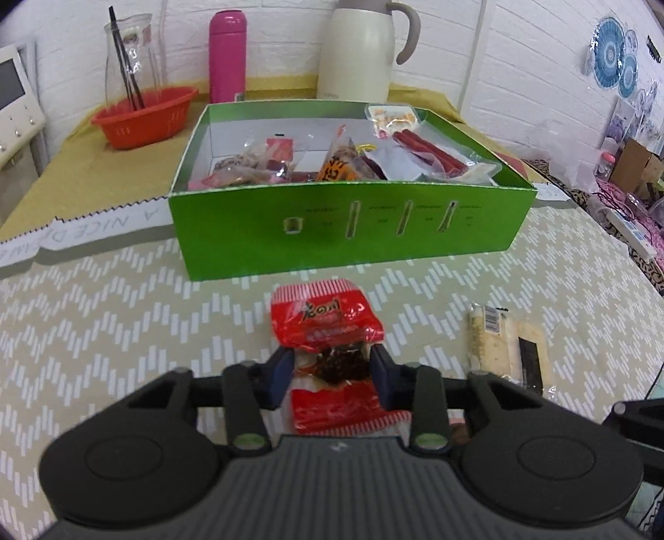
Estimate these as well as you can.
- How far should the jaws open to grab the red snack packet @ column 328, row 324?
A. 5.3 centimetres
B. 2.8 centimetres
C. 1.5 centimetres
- A. 5.3 centimetres
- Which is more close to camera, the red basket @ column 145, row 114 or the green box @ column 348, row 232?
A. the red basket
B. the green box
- B. the green box
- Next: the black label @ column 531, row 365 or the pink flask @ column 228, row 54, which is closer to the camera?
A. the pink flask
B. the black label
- B. the black label
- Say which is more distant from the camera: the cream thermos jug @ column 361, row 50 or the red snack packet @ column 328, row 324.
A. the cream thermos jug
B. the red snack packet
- A. the cream thermos jug
